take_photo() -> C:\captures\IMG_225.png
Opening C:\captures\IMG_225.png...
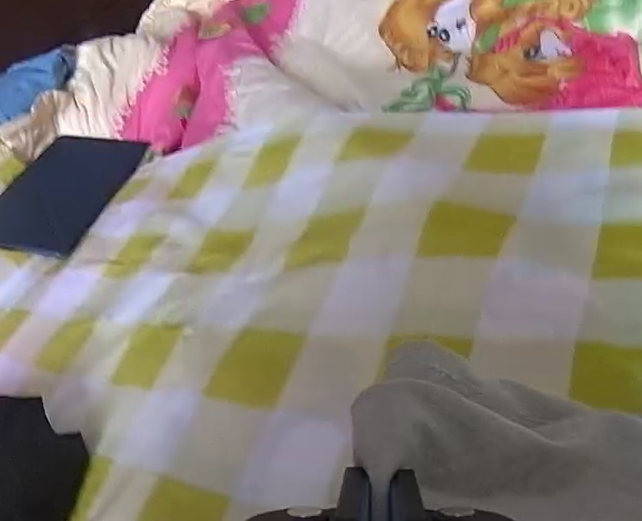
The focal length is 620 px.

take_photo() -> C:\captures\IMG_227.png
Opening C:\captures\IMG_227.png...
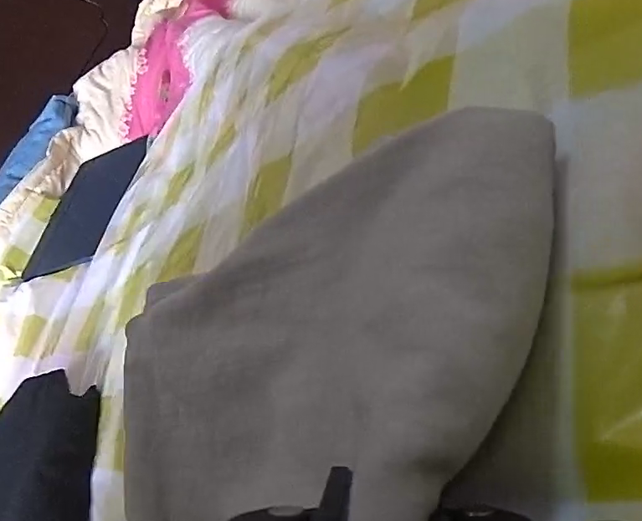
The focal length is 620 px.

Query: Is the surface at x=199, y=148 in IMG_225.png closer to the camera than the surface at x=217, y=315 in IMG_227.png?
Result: No.
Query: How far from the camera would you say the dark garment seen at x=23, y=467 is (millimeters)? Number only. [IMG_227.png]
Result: 446
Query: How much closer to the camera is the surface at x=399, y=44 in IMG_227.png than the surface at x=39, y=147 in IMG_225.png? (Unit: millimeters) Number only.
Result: 537
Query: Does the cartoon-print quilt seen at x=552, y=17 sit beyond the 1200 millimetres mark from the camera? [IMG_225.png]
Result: No.
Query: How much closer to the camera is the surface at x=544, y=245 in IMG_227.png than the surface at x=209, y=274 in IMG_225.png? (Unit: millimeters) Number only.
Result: 367
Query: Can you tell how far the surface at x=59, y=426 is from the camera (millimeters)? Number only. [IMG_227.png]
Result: 451
